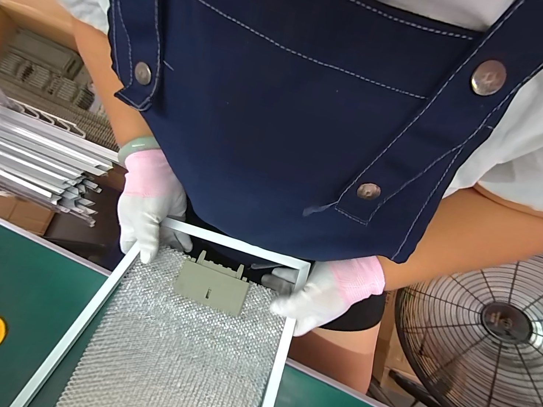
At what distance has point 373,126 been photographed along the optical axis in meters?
0.14

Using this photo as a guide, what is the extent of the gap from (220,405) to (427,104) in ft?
1.10

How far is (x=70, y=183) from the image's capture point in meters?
0.50

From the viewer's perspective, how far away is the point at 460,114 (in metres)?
0.12

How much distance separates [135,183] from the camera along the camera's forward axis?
28.8cm

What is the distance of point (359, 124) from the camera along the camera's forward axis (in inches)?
5.64

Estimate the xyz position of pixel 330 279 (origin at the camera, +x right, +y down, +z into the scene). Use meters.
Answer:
(0.060, 0.078, 0.251)

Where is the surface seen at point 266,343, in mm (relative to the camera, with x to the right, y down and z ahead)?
(-5, 163, 286)

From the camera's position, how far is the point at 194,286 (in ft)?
0.98

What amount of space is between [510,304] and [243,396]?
0.62 meters

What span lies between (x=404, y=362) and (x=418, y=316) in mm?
221

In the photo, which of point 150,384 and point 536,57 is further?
point 150,384

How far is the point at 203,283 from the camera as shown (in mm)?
300

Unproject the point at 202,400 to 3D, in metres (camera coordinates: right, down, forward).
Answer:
(-0.075, 0.217, 0.269)

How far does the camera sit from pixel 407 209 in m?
0.16

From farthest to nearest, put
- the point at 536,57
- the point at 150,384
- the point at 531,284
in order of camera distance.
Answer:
the point at 531,284 > the point at 150,384 > the point at 536,57

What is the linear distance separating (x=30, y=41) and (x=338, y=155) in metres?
1.00

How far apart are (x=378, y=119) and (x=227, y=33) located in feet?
0.32

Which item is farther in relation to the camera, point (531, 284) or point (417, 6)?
point (531, 284)

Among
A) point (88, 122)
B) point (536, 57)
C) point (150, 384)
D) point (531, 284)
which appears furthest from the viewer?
point (88, 122)

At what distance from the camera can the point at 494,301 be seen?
0.56m

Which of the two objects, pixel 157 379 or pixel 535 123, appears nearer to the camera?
pixel 535 123
